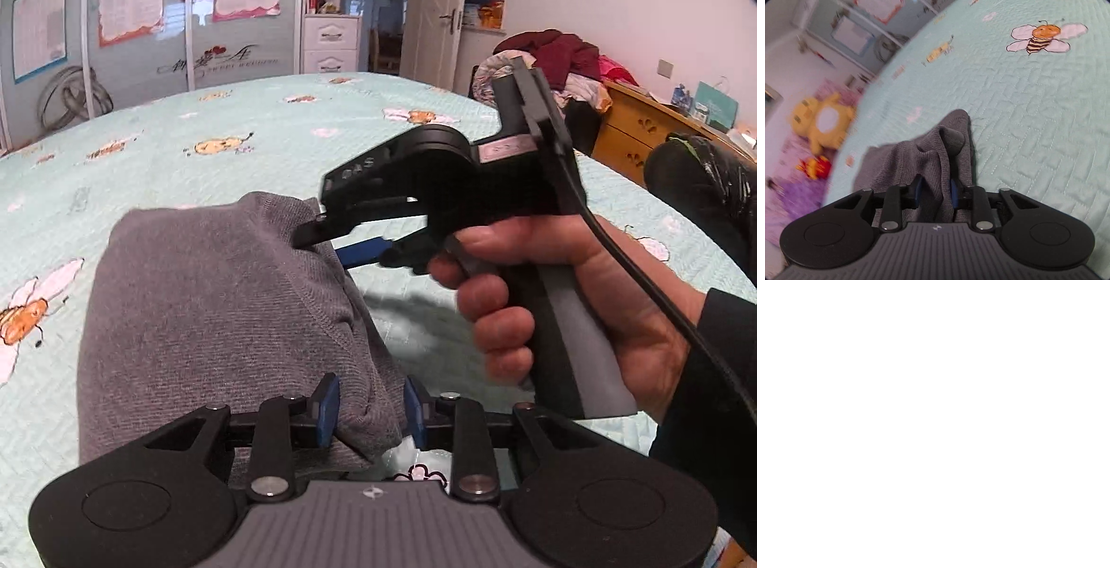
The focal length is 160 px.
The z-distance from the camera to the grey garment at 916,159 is 0.136 m.
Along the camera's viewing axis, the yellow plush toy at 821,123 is 1.008 m out.
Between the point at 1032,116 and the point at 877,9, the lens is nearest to the point at 1032,116.
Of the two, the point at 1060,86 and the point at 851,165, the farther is the point at 851,165.
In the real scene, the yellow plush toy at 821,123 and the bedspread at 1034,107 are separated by 1.337 m, point to point.
